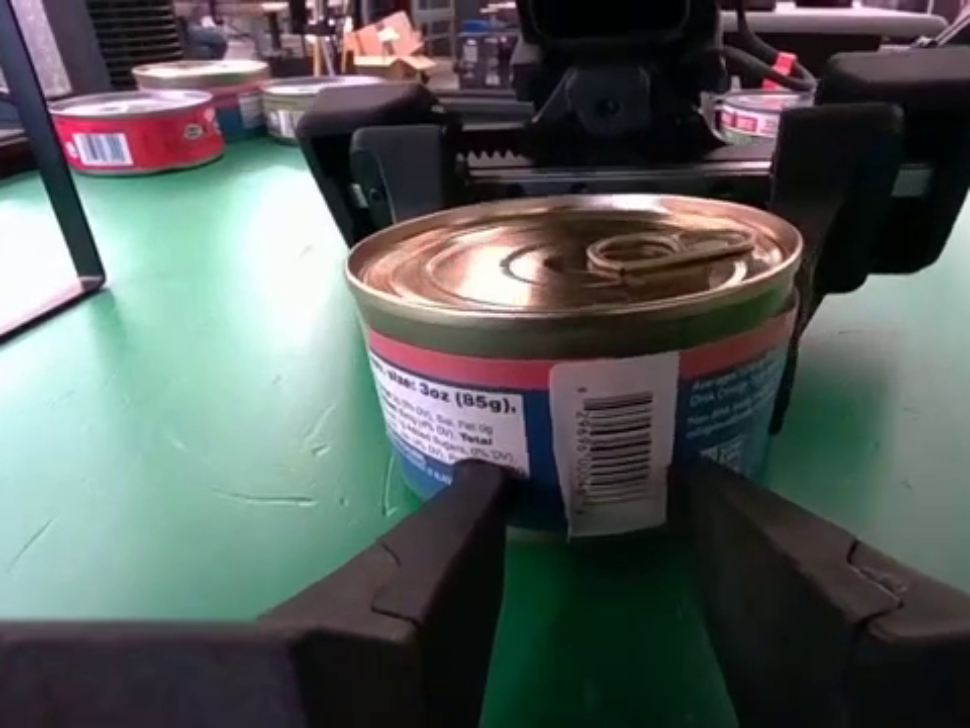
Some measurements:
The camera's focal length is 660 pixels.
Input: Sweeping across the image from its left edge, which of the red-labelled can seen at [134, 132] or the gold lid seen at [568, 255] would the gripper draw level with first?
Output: The red-labelled can
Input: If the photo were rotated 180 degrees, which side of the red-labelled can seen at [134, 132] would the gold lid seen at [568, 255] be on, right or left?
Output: Left
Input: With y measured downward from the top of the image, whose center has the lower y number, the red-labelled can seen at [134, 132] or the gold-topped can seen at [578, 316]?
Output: The red-labelled can
